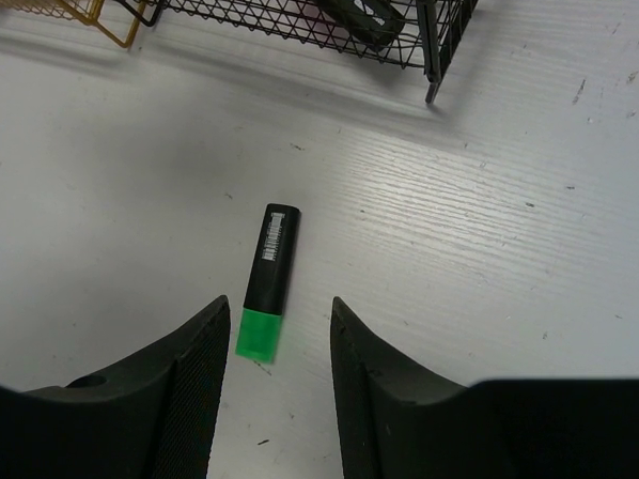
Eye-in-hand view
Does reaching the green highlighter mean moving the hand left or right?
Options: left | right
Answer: left
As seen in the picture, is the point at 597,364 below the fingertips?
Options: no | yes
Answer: yes
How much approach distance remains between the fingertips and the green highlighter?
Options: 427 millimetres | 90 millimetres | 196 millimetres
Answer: 90 millimetres
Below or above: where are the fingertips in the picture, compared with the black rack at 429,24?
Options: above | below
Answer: below
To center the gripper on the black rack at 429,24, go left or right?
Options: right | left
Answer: right
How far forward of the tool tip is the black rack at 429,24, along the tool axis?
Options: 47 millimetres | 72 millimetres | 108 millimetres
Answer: 108 millimetres
